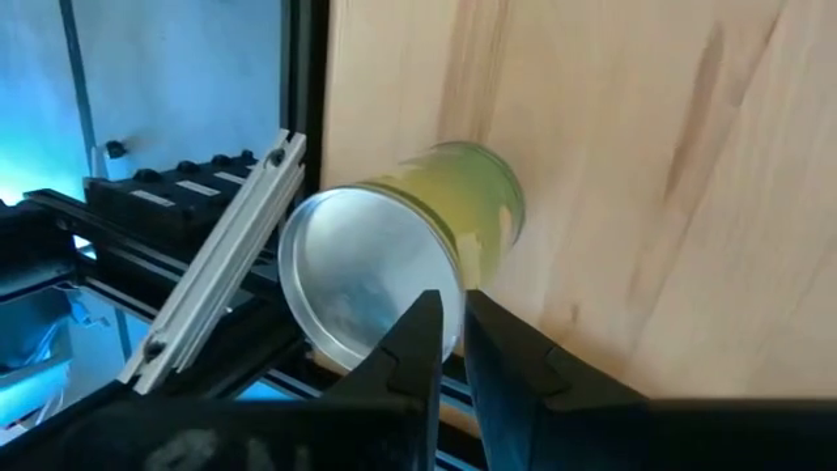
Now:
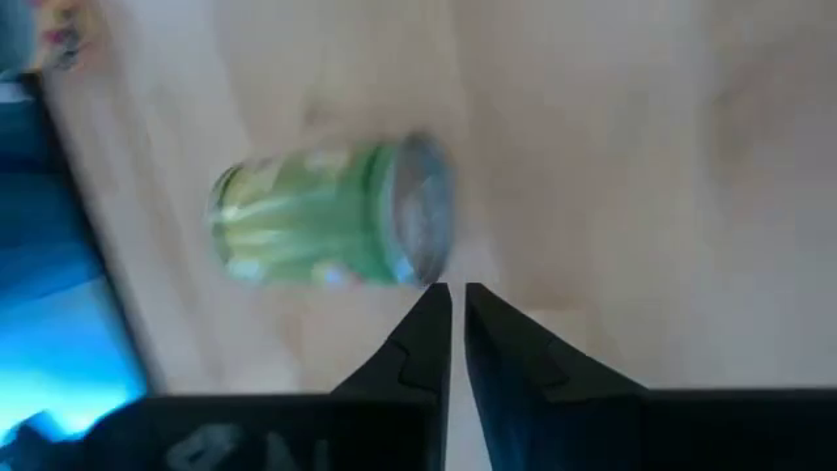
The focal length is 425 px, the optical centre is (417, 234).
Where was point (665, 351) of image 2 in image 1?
out of view
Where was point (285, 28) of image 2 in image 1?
out of view
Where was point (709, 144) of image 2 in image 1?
out of view
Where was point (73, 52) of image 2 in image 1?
out of view
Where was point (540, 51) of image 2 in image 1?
out of view
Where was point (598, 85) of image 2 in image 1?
out of view
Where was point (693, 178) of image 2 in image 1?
out of view
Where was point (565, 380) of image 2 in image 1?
on the gripper
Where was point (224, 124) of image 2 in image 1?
out of view
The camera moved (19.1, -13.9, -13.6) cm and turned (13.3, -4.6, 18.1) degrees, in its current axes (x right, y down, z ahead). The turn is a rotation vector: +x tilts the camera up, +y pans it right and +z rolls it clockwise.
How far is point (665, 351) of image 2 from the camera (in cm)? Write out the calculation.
In image 1: out of view, so can't triangulate
Depth ≈ 19.5 cm
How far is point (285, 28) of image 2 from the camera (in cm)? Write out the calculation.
In image 1: out of view, so can't triangulate
Depth ≈ 23.3 cm
